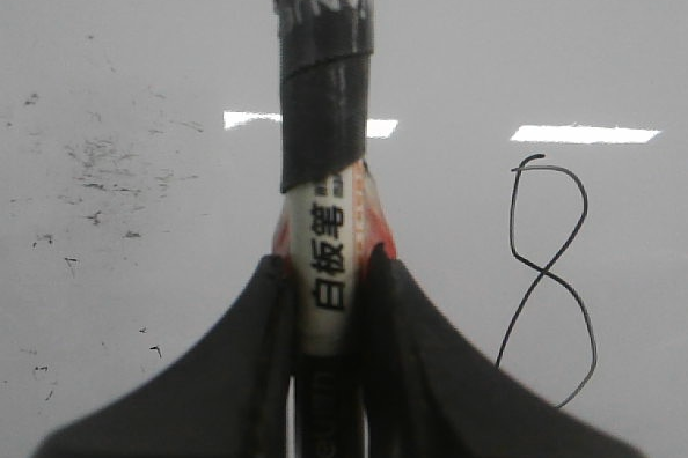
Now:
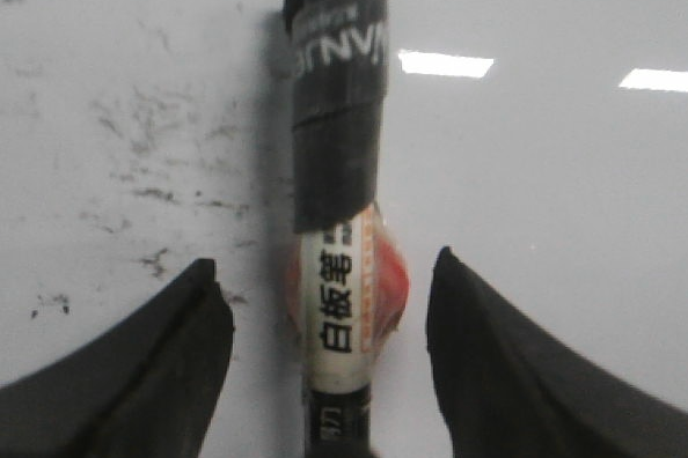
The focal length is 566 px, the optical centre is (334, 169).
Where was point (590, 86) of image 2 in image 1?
hidden
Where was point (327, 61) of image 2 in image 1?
moved
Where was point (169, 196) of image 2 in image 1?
[101, 186]
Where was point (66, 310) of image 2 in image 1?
[51, 243]
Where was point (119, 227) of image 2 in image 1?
[77, 202]
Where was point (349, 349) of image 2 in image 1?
moved
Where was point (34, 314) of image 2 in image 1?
[35, 245]
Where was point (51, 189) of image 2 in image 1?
[45, 185]
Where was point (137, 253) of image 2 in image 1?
[86, 214]
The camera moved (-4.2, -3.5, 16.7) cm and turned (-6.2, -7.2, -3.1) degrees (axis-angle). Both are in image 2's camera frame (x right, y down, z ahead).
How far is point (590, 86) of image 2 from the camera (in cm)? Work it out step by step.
Match in image 1: hidden, so can't triangulate
Depth by eye ≈ 14.3 cm
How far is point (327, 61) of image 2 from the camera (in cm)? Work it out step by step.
Match in image 1: it moved, so can't triangulate
Depth by eye ≈ 10.8 cm
